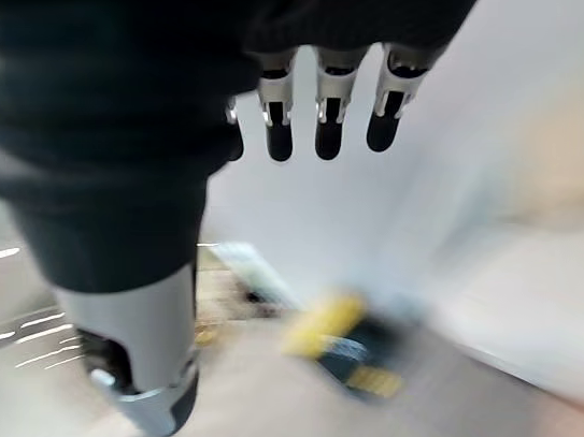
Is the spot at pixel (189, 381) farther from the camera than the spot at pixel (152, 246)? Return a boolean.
true

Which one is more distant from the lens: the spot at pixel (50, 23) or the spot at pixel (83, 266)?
the spot at pixel (83, 266)

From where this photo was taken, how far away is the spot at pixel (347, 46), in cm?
7.2cm

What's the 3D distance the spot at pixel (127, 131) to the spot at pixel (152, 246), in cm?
3.2cm

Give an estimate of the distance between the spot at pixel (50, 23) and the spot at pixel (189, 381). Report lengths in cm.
14.2cm

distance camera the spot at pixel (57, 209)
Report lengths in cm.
5.7cm

